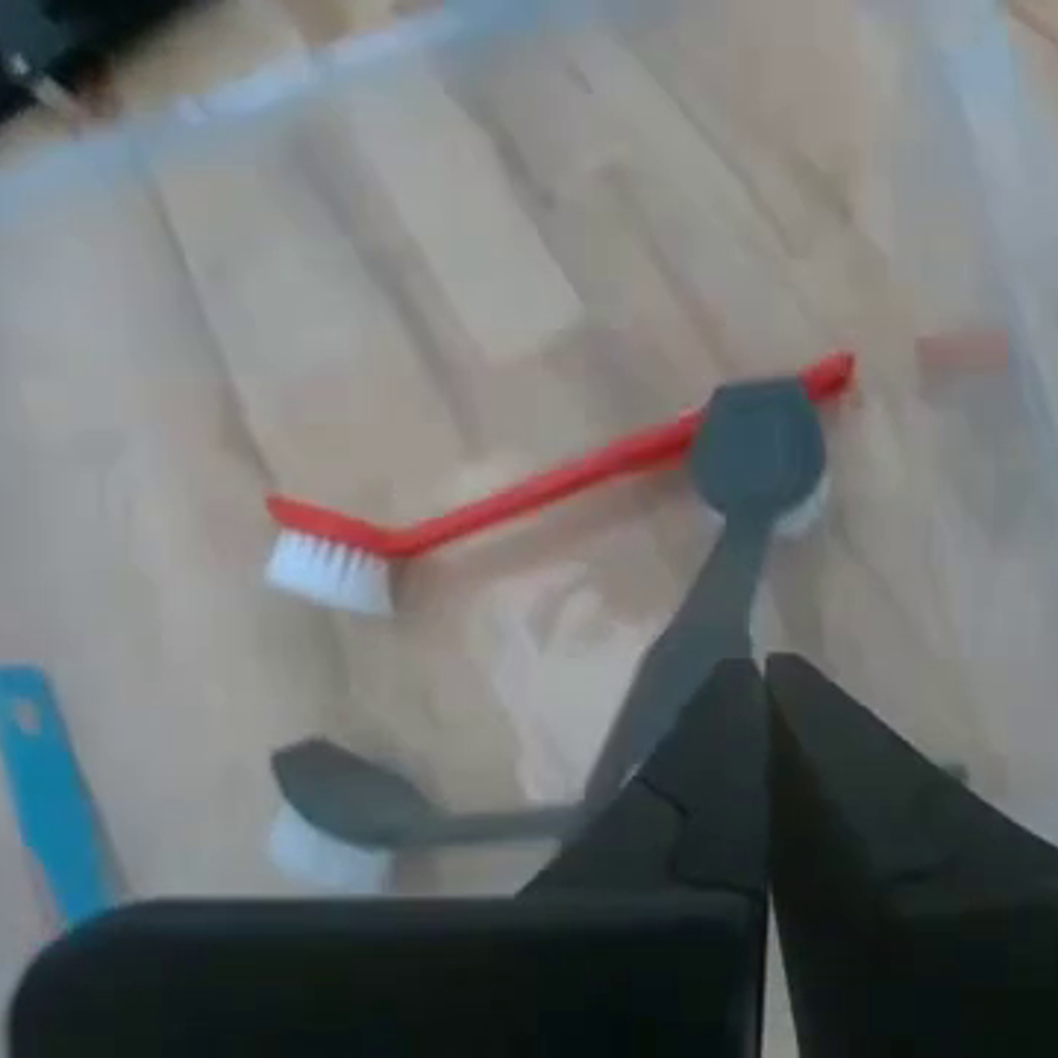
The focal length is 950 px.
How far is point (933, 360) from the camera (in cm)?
30.1
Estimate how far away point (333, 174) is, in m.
0.40
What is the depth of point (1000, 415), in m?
0.29
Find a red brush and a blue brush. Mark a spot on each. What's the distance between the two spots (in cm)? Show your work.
Red brush: pixel (336, 553), depth ≈ 29.9 cm
Blue brush: pixel (63, 833), depth ≈ 32.5 cm
Offset in the image plane ≈ 14.2 cm
Depth offset = 32.5 - 29.9 = 2.6 cm
Distance = √(offset in the image plane² + depth offset²) = √(14.2² + 2.6²) = 14.4 cm
